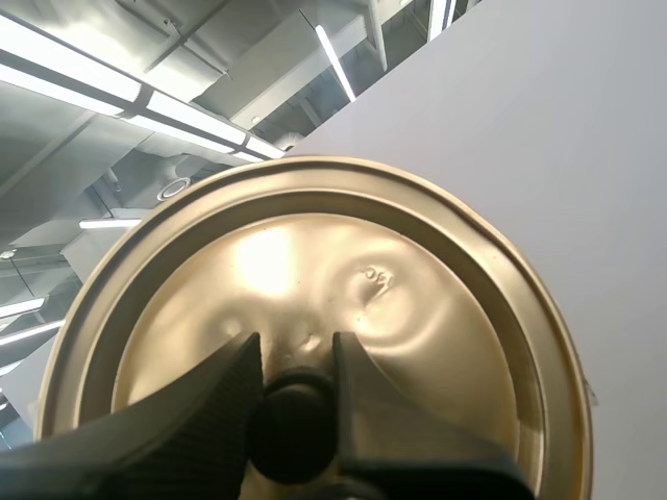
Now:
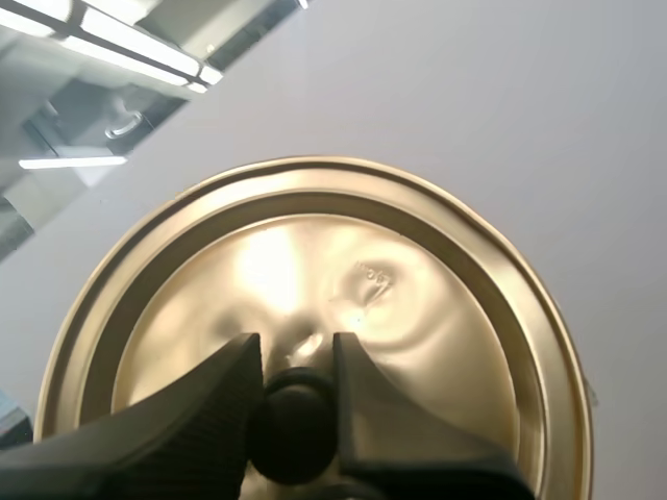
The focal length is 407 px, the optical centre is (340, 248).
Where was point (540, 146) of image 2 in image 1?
[583, 230]
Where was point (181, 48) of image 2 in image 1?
[230, 121]
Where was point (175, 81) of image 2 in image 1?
[223, 150]
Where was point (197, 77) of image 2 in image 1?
[243, 146]
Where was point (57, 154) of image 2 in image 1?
[113, 216]
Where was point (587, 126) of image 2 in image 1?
[630, 212]
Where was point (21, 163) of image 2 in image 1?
[81, 223]
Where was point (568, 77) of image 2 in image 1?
[607, 165]
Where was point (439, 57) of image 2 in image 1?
[480, 146]
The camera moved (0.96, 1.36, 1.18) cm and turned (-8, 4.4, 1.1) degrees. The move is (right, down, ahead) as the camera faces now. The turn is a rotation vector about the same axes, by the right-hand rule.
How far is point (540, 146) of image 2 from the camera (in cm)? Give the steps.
Match in image 1: (583, 230)
Lens distortion: small
With the camera's turn undone = (583, 230) rotated by (8, -4.4, -1.1) degrees = (545, 170)
Parallax in y = 170 - 146 = 24 px
Pixels from centre = 170 - 248 = -78 px
Depth = (focal length · move down - pixels from centre · move ahead) / parallax = (407 · 1.36 - (-78) · 1.18) / 24 = (553.52 - (-92.04)) / 24 = 645.56 / 24 = 26.9 cm
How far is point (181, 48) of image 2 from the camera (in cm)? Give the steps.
Match in image 1: (230, 121)
Lens distortion: small
With the camera's turn undone = (230, 121) rotated by (8, -4.4, -1.1) degrees = (185, 54)
Parallax in y = 54 - 48 = 6 px, too small to triangulate
Estimated depth ≈ 113.6 cm
